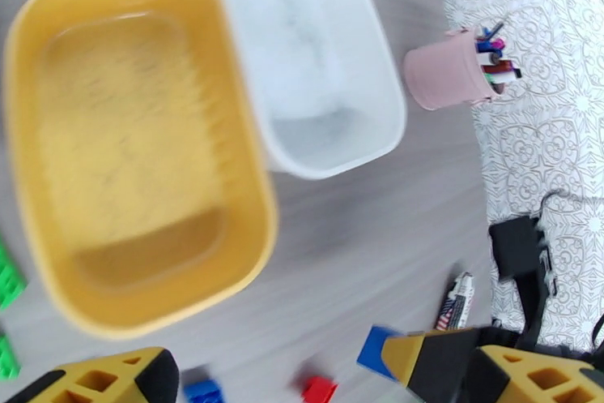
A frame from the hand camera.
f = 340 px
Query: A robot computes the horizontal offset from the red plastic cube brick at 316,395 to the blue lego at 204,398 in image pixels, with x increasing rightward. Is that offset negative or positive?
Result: Negative.
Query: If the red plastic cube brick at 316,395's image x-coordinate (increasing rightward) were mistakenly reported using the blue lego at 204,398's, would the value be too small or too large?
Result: Too small.
